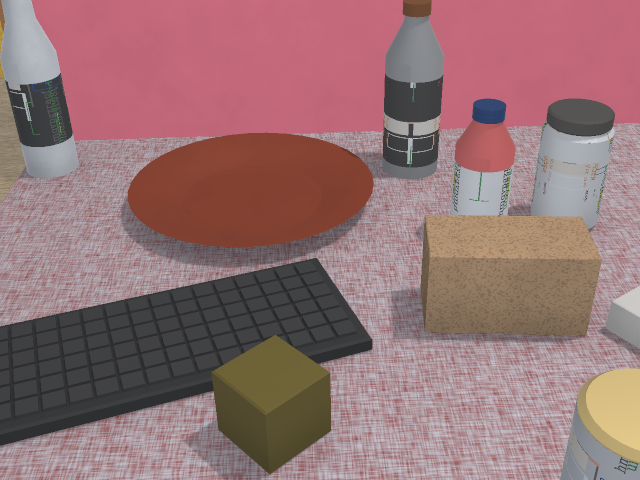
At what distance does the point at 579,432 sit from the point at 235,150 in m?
0.606

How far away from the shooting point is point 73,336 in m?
0.626

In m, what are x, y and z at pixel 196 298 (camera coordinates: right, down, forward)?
(-0.107, 0.051, 0.672)

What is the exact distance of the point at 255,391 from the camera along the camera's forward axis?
0.508 meters

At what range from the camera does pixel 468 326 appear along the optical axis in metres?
0.641

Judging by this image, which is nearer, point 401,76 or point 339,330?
point 339,330

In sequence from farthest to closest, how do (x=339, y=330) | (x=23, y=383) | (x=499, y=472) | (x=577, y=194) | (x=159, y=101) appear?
(x=159, y=101)
(x=577, y=194)
(x=339, y=330)
(x=23, y=383)
(x=499, y=472)

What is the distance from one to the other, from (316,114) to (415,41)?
28.7cm

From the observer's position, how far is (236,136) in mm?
947

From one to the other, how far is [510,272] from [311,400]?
19.8cm

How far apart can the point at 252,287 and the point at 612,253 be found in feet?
1.146

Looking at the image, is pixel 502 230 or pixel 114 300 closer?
pixel 502 230

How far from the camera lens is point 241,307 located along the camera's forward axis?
2.149 ft

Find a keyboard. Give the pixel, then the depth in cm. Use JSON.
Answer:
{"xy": [163, 345], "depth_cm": 61.9}

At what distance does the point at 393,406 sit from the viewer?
57.5cm

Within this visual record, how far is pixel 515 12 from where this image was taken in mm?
1013

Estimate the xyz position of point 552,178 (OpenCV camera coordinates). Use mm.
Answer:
(226, -60, 752)

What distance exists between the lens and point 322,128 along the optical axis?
1089mm
